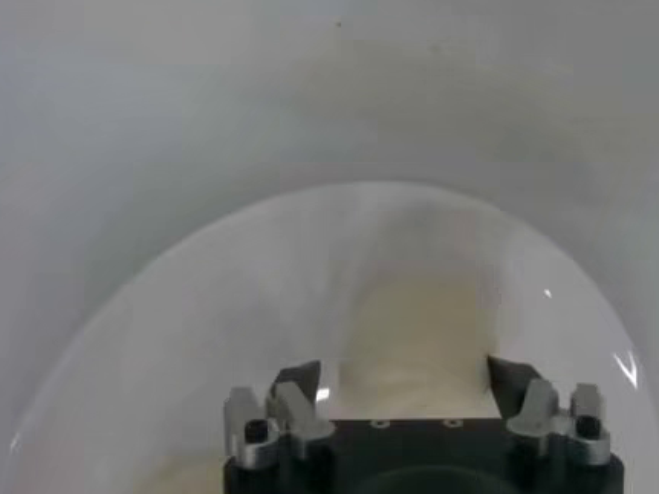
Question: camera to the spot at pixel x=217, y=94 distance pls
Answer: 23.9 cm.

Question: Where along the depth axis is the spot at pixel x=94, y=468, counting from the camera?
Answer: 21.1 cm.

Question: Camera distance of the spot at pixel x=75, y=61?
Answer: 22.8 cm.

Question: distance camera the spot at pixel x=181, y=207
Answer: 23.5 cm.

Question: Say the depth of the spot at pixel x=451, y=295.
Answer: 24.6 cm.

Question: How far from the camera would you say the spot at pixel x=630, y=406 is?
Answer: 25.2 cm.

